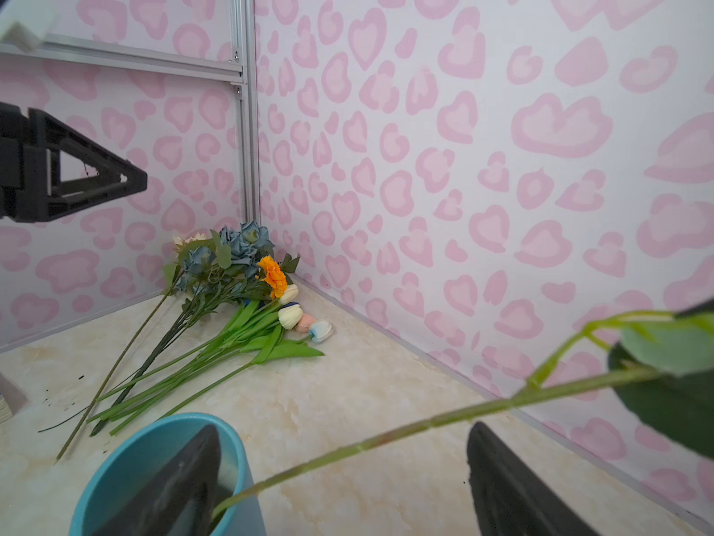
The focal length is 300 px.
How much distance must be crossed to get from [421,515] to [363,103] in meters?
0.555

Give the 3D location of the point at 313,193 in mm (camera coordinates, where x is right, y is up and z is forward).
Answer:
(-96, 149, 643)

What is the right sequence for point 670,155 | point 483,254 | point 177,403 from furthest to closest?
point 483,254
point 177,403
point 670,155

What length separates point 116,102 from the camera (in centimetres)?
50.3

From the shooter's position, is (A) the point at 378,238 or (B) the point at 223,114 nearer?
(A) the point at 378,238

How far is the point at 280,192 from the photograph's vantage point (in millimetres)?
710

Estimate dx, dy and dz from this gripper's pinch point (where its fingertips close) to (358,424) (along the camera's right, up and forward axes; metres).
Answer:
(0.007, -0.152, 0.320)

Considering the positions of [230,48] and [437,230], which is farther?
[230,48]

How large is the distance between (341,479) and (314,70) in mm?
616

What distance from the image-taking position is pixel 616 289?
382 mm

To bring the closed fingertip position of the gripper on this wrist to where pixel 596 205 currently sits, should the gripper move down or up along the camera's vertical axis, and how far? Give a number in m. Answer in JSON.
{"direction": "up", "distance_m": 0.120}

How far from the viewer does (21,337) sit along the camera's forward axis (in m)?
0.504

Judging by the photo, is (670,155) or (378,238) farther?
(378,238)

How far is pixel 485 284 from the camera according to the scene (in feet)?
1.564

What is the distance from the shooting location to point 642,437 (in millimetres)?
406

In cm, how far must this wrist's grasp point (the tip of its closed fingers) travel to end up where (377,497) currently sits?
31.5

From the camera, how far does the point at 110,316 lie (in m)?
0.519

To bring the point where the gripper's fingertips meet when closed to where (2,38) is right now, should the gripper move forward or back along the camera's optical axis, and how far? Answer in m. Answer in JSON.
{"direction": "forward", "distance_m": 0.082}

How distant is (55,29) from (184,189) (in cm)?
28.6

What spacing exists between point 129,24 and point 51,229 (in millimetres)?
350

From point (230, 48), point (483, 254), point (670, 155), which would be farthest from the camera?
point (230, 48)

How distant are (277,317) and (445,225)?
32.1 cm

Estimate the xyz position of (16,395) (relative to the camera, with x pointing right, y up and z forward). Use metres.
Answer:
(-0.454, -0.158, 0.374)

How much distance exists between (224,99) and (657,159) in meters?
0.723

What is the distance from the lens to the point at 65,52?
0.417 meters

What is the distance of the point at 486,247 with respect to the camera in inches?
18.15

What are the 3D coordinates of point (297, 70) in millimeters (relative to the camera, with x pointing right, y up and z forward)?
(-118, 359, 581)
